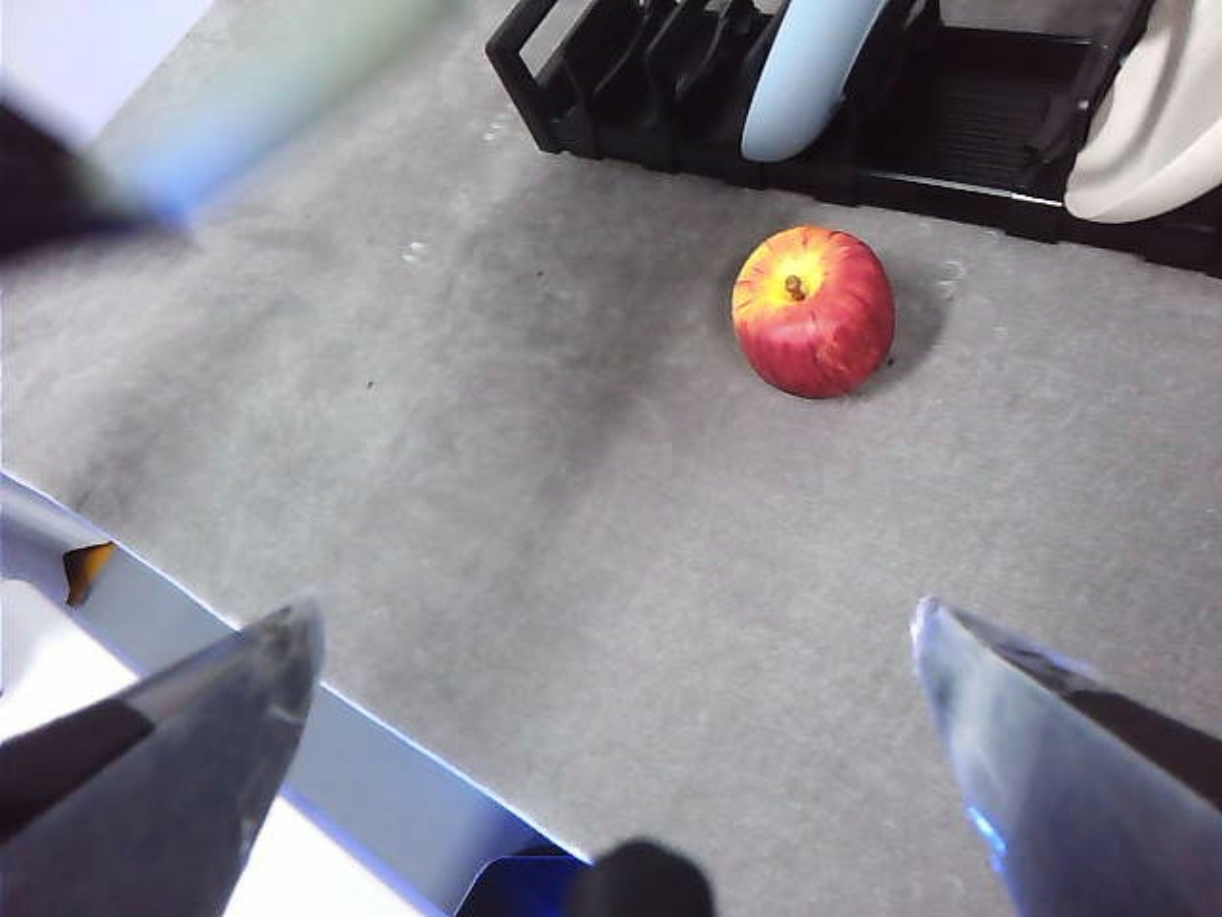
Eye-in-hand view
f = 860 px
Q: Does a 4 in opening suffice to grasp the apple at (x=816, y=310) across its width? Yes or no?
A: Yes.
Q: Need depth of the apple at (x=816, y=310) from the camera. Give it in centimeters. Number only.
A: 35.6
